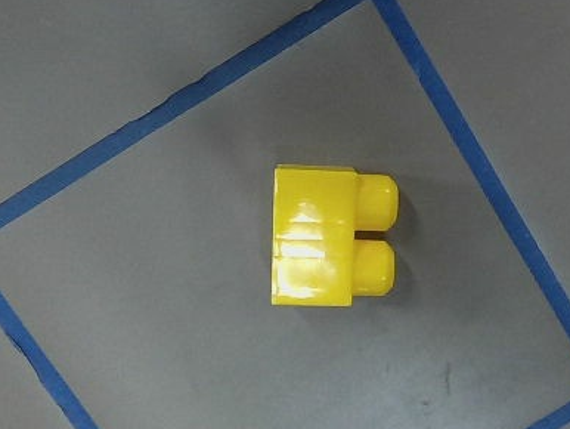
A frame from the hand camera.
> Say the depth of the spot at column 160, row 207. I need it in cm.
The spot at column 160, row 207 sits about 34 cm away.
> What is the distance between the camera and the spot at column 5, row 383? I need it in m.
Close to 0.35 m.
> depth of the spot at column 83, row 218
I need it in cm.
The depth is 34 cm.
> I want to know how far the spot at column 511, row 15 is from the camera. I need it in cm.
About 32 cm from the camera.
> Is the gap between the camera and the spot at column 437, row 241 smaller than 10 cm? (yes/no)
No
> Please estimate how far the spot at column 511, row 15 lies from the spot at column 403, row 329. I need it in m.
Around 0.16 m, point to point.
